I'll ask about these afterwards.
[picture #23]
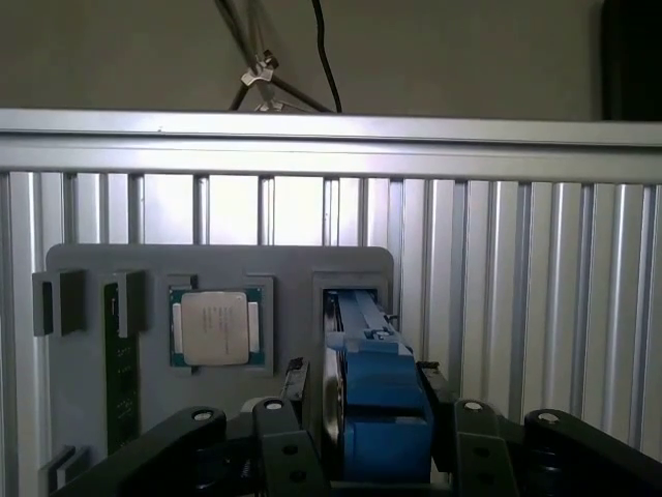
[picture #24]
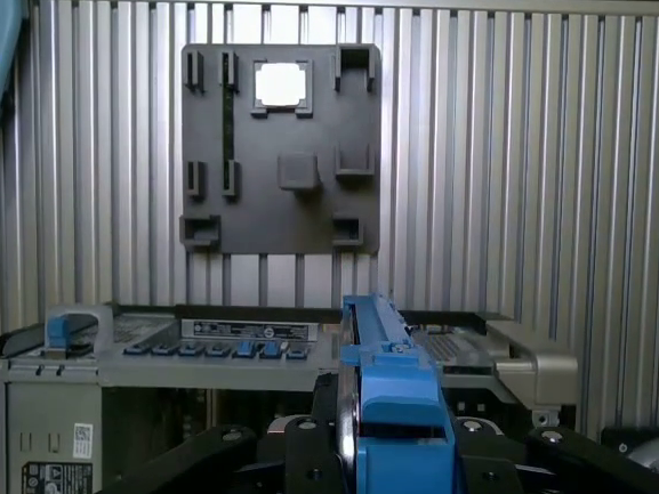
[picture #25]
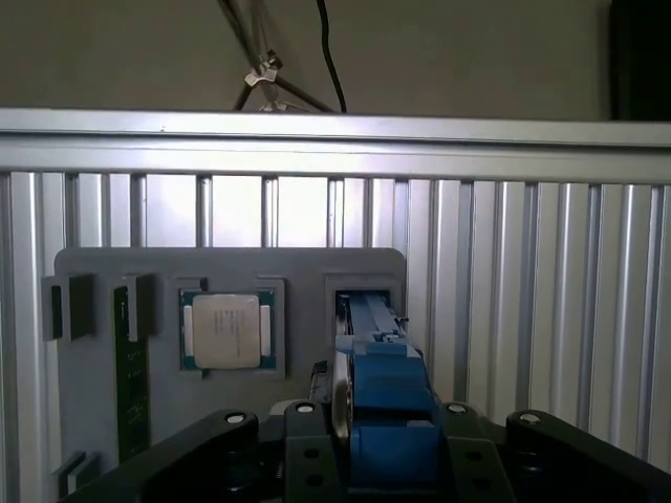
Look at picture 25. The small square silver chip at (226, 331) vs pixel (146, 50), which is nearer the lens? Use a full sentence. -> Comparing how far the small square silver chip at (226, 331) and pixel (146, 50) are from the camera, the nearer is the small square silver chip at (226, 331).
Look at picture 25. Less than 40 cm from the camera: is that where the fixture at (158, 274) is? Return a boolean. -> True
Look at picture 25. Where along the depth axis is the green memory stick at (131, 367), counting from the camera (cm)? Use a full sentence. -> The green memory stick at (131, 367) has a depth from the camera of 23.3 cm.
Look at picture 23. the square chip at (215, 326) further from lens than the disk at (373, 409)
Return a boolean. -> True
